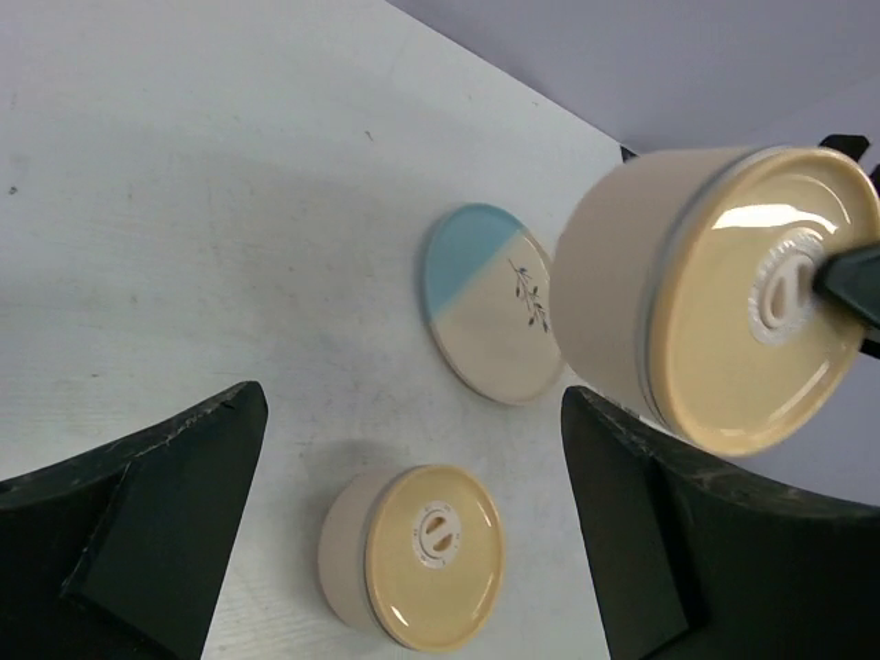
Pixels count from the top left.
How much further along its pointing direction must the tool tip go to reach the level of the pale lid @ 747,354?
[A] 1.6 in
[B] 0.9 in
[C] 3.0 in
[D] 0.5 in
A
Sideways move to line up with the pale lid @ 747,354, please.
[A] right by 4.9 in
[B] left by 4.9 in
A
